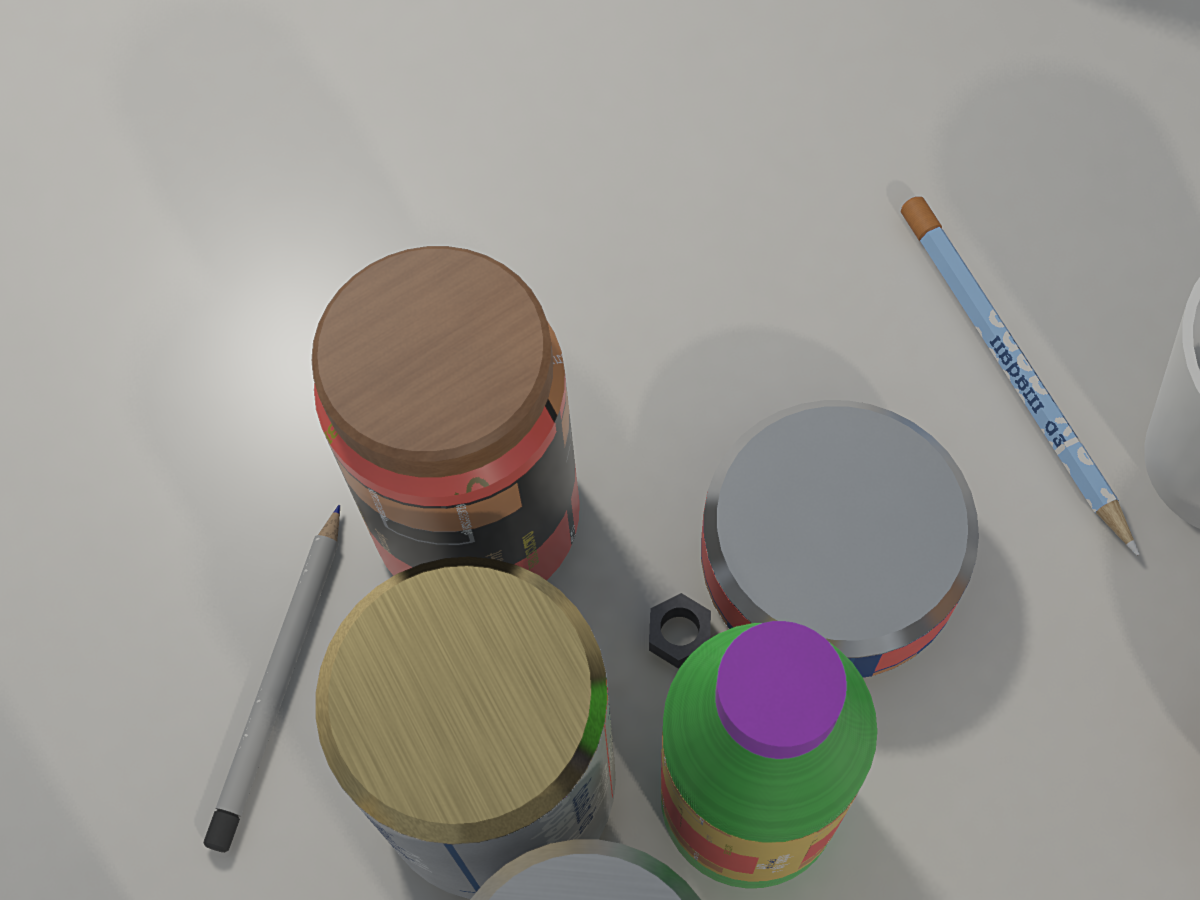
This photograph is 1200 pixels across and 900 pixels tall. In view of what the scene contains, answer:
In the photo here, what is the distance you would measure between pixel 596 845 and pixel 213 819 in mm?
167

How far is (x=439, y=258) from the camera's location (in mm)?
443

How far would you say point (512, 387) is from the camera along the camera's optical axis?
427 millimetres

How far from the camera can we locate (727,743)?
0.397 m

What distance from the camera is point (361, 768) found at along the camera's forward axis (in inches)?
15.95

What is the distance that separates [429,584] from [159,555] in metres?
0.160

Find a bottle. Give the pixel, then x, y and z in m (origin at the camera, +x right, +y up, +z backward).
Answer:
(763,752), at (0.038, -0.071, -0.386)

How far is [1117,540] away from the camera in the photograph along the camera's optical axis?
0.538 m

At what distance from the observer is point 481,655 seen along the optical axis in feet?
1.363

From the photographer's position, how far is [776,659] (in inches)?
15.16

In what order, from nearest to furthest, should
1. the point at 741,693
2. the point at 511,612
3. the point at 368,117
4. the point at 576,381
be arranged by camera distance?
the point at 741,693
the point at 511,612
the point at 576,381
the point at 368,117

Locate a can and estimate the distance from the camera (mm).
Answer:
[841, 530], 505 mm

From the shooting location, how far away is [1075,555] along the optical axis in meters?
0.537

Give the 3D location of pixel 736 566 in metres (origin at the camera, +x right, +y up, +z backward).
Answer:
(0.042, -0.036, -0.502)

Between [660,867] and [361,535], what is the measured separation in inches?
7.85

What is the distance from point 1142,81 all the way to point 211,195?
344mm

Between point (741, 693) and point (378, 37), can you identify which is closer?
point (741, 693)

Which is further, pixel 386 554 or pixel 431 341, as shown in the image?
pixel 386 554

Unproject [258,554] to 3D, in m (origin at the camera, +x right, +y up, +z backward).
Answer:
(-0.113, -0.035, -0.545)
